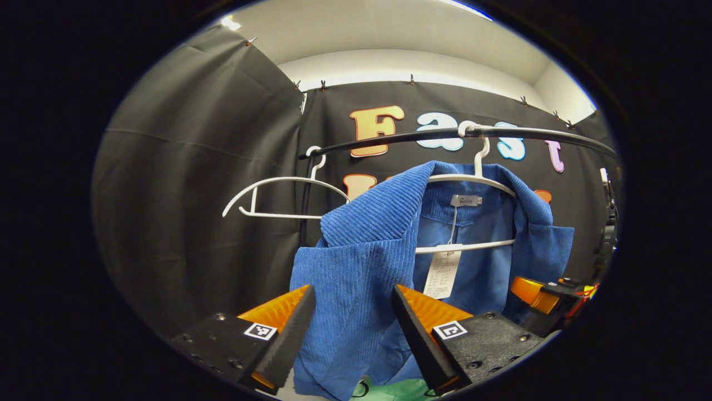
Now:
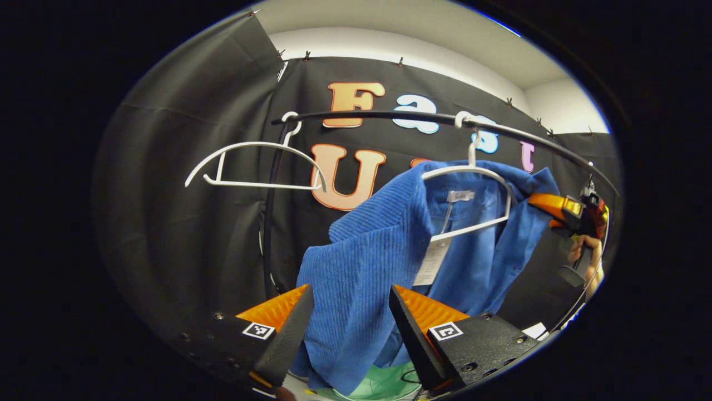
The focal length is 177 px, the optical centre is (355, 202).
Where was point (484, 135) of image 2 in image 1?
[508, 142]
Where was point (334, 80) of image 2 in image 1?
[353, 108]
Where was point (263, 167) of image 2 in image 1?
[298, 201]
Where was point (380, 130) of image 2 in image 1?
[407, 154]
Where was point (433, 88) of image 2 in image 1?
[449, 102]
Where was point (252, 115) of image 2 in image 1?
[283, 150]
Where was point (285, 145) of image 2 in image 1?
[311, 178]
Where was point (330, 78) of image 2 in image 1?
[350, 107]
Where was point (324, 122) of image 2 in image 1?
[351, 153]
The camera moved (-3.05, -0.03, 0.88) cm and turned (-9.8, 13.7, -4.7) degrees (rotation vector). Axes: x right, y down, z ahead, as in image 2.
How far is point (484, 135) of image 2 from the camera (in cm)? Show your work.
In image 1: (508, 142)
Lens distortion: too large to triangulate
Depth ≈ 64.9 cm
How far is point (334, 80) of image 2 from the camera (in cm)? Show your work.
In image 1: (353, 108)
Lens distortion: too large to triangulate
Depth ≈ 71.5 cm
